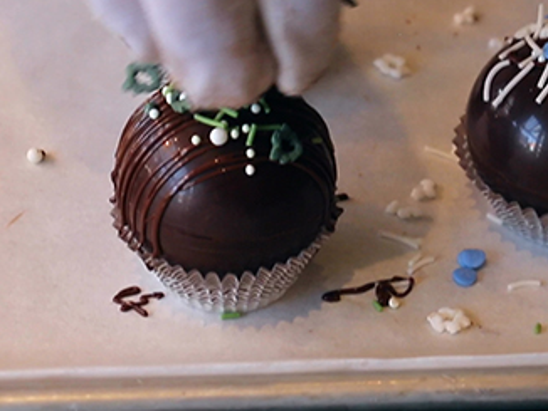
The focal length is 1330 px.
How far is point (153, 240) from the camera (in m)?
0.345
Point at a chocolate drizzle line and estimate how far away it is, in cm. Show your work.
Location: (379, 291)
Edge pixels: (321, 297), (412, 286)
Span in pixels = sqrt((412 - 321)^2 + (297 - 286)^2) = 92 px
Physical span: about 2.5 cm
Distance = focal length * physical span / span in pixels = 1330 * 2.5 / 92 = 36.1 cm
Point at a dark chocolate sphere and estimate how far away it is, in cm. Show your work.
Location: (226, 183)
Edge pixels: (115, 192), (335, 176)
Span in pixels = sqrt((335 - 115)^2 + (192 - 176)^2) = 221 px
Physical span: about 5.6 cm
Distance = focal length * physical span / span in pixels = 1330 * 5.6 / 221 = 33.7 cm
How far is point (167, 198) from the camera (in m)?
0.337
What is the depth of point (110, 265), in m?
0.379
